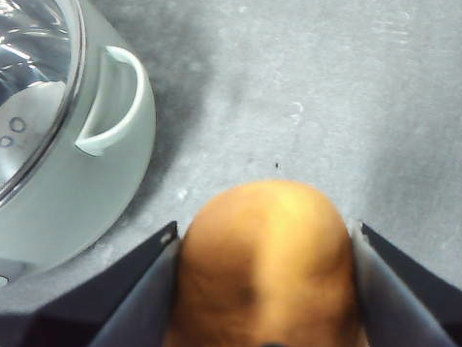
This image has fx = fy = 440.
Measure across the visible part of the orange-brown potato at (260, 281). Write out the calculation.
True size ≈ 4.6 cm
Edge pixels: (177, 281), (353, 281)
Size in the image = 353 - 177 = 176 px
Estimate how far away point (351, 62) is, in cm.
39.9
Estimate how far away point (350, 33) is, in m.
0.41
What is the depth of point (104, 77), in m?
0.29
